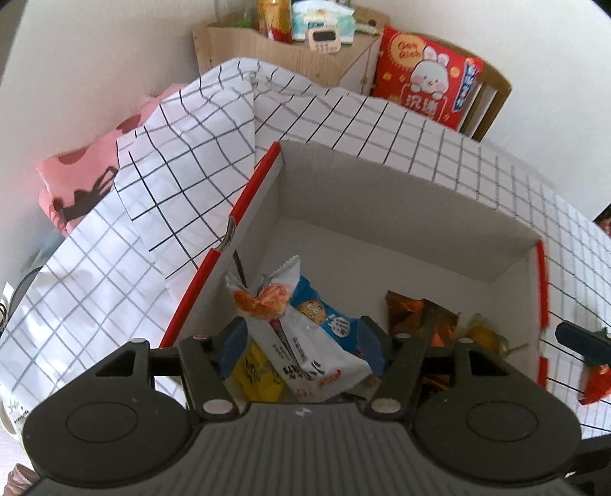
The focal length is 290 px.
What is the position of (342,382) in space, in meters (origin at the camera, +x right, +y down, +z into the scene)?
(0.029, 0.095, 0.197)

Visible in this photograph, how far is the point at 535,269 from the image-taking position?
0.658ft

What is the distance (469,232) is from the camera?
0.244 meters

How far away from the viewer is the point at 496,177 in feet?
1.274

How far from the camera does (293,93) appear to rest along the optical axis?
43.3 centimetres

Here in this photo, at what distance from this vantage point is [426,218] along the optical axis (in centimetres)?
25.3

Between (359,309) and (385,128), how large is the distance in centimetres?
30.6

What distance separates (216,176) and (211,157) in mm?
30

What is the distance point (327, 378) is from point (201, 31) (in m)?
0.650

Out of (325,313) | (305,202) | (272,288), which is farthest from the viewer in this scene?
(305,202)

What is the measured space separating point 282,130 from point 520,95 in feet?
3.132

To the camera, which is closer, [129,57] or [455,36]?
[129,57]

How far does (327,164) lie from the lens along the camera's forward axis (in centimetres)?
24.4

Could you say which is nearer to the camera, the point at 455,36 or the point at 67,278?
the point at 67,278

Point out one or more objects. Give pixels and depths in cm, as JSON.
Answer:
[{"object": "blue cookie packet", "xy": [328, 317], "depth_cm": 23.1}, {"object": "white snack packet", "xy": [298, 336], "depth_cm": 19.1}, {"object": "red-edged cardboard box", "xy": [401, 198], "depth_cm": 24.7}, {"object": "yellow packet", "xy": [256, 374], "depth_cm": 20.7}]

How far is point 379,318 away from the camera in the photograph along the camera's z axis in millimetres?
271

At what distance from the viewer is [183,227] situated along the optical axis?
31.1 centimetres

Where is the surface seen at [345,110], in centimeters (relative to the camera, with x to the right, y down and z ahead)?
(7.1, -24.2, 43.3)
